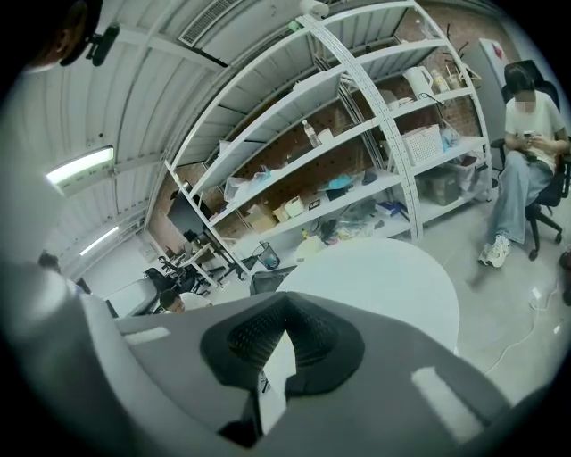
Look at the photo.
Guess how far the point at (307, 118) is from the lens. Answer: About 1.176 metres.
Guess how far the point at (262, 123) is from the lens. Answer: About 0.823 metres.
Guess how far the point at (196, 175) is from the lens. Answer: About 1.926 metres.
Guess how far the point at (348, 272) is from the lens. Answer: About 0.355 metres.
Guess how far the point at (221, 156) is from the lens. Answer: About 1.001 metres.
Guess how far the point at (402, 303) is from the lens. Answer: About 0.200 metres.
